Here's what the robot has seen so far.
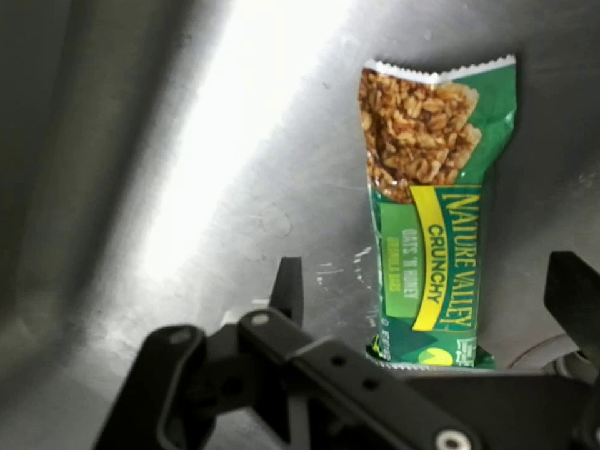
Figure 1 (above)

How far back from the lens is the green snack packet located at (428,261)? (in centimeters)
Approx. 16.8 centimetres
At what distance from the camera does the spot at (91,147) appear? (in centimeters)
Approx. 20.2 centimetres
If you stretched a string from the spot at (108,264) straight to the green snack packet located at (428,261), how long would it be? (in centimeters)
Approx. 17.4 centimetres
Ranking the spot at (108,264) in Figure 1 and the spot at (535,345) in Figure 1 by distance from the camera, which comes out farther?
The spot at (108,264) in Figure 1
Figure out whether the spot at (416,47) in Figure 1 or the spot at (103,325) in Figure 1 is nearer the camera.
The spot at (416,47) in Figure 1
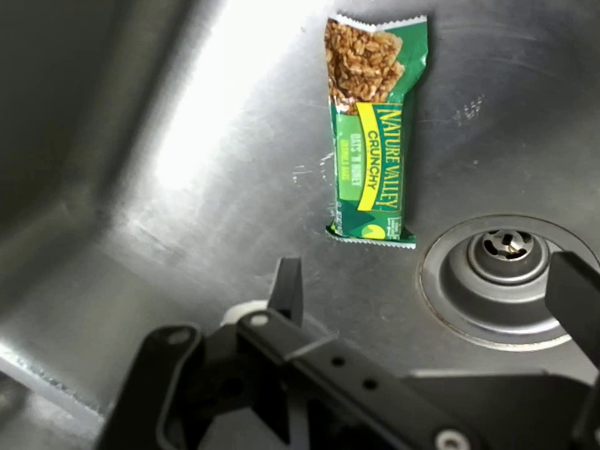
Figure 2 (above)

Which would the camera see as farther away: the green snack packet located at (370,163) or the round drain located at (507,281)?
The round drain
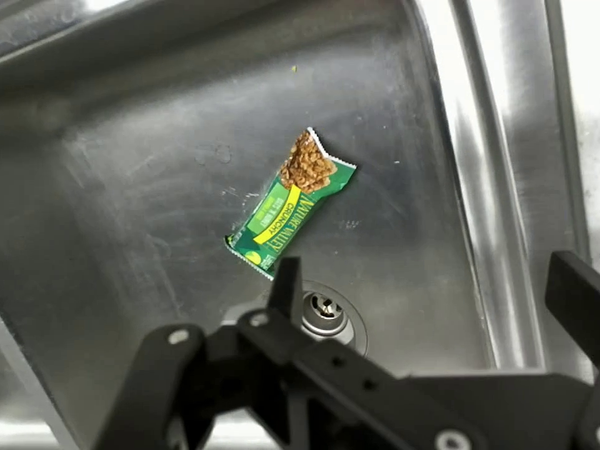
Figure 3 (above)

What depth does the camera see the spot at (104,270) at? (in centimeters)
Approx. 46.4 centimetres
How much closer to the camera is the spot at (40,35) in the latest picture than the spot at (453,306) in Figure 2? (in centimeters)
6.8 centimetres
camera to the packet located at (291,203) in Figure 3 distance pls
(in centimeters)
Approx. 36.8 centimetres
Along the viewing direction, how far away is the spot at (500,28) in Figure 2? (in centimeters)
Approx. 20.8 centimetres
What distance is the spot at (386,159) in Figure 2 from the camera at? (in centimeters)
Approx. 24.5 centimetres
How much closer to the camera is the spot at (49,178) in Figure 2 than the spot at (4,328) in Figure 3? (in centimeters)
7.1 centimetres
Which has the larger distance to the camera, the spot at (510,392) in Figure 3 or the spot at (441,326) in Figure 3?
The spot at (441,326) in Figure 3
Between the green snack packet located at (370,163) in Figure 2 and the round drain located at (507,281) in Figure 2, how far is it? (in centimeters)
Approx. 15.8 centimetres
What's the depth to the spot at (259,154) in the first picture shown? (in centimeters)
Approx. 19.5 centimetres
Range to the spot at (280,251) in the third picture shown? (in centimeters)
Approx. 39.4 centimetres
